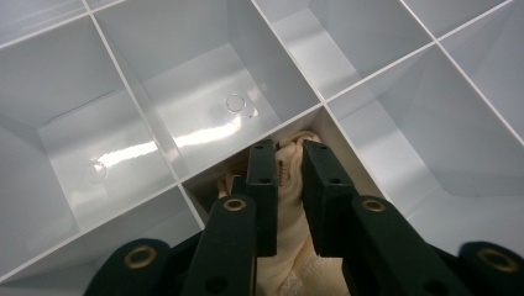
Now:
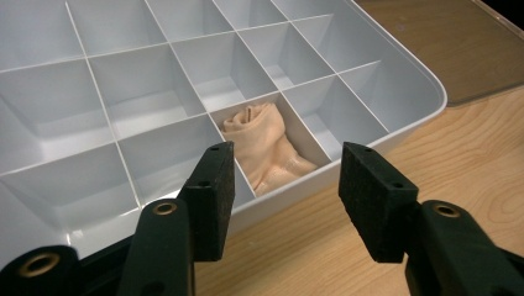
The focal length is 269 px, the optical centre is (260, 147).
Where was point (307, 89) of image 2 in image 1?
[373, 81]
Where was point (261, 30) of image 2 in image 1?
out of view
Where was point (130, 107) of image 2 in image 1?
[73, 127]
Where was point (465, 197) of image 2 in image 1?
out of view
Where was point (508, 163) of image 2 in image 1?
out of view
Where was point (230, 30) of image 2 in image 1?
out of view
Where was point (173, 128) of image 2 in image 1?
[119, 221]
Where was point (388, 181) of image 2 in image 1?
on the gripper
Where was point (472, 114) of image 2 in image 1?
out of view
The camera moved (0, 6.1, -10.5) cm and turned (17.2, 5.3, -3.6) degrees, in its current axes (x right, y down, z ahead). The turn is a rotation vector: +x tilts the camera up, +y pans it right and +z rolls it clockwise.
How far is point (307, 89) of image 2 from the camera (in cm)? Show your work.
Match in image 1: (373, 81)
Lens distortion: small
Corrected for the turn = (373, 81) rotated by (-17.2, -5.3, 3.6) degrees = (344, 170)
Shift in y = 170 - 89 = 81 px
Pixels from centre = 170 - 147 = 23 px
Depth = (focal length * move down - pixels from centre * move ahead) / shift = (269 * 6.1 - 23 * (-10.5)) / 81 = (1640.9 - (-241.5)) / 81 = 1882.4 / 81 = 23.2 cm
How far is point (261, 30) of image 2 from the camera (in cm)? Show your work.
Match in image 1: out of view, so can't triangulate
Estimated depth ~ 25.6 cm
